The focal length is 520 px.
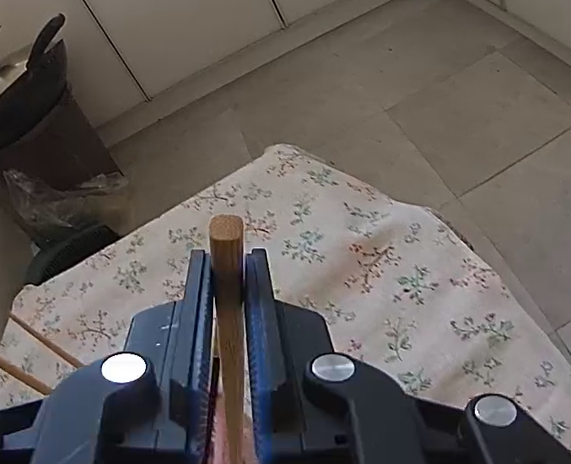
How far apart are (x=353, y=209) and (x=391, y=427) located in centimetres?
49.2

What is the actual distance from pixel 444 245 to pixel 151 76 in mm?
998

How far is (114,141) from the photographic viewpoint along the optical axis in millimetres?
1352

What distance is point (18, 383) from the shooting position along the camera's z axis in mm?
557

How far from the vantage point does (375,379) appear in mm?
80

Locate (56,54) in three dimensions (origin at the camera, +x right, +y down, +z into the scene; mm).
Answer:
(-456, -344, 918)

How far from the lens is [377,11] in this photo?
4.278ft

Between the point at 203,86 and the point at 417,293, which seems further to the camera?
the point at 203,86

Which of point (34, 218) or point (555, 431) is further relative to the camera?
point (34, 218)

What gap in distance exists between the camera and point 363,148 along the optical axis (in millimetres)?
1011

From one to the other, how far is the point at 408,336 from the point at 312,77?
922mm

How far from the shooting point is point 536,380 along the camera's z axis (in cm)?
36.5

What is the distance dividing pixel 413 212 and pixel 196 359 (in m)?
0.47

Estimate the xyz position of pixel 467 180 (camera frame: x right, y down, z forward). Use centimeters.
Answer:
(31.4, -8.0, 85.5)

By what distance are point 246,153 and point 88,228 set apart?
0.38m

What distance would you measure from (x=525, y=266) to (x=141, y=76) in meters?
1.00

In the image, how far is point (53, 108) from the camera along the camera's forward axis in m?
0.98

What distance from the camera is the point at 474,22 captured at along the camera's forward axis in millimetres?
1109

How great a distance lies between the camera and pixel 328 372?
8.0 cm

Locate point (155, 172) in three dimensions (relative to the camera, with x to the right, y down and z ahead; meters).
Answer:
(-0.315, -0.141, 1.232)

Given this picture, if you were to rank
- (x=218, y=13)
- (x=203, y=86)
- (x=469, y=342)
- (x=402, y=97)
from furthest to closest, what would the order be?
(x=203, y=86), (x=218, y=13), (x=402, y=97), (x=469, y=342)

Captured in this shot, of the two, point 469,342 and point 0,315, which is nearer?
point 469,342

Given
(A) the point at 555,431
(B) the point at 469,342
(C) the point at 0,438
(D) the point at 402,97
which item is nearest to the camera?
(C) the point at 0,438
